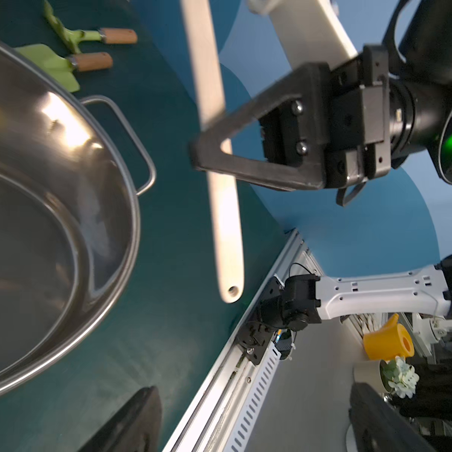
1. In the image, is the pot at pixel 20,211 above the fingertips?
yes
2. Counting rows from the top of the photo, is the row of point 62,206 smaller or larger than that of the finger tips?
smaller
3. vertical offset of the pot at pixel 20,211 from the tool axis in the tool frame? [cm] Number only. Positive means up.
-2.3
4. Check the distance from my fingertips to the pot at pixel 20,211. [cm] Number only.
36.5
